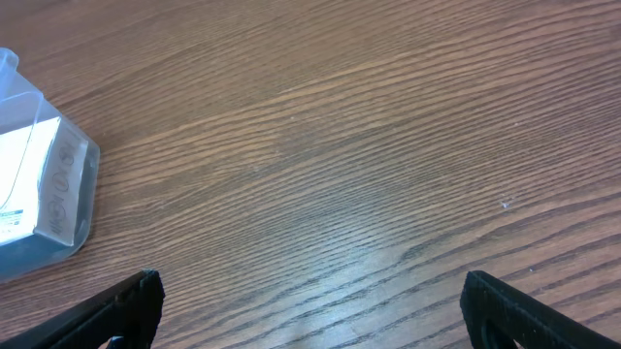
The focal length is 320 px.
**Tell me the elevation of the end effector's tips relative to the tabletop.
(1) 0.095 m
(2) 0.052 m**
1

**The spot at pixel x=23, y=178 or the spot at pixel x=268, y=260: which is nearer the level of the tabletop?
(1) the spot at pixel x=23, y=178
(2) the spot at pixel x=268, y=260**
2

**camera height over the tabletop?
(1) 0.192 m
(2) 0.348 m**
1

